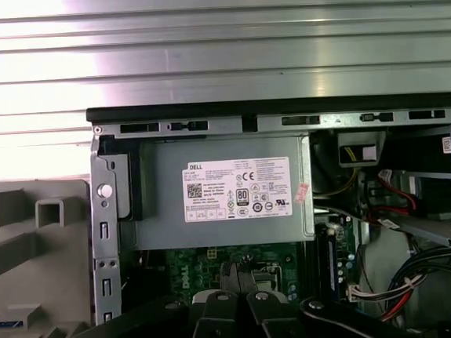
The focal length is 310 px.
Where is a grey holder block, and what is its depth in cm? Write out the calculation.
Pixel: (65, 212)
Endpoints: (35, 213), (82, 210)
Size in the image = √((82 − 35)² + (213 − 210)²) = 47 px
Physical size ≈ 5.1 cm
Distance from the camera = focal length × physical size / size in the image = 310 × 5.1 / 47 = 33.6 cm
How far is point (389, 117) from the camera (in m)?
0.218
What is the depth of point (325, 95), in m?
0.388
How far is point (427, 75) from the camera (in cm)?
39.1
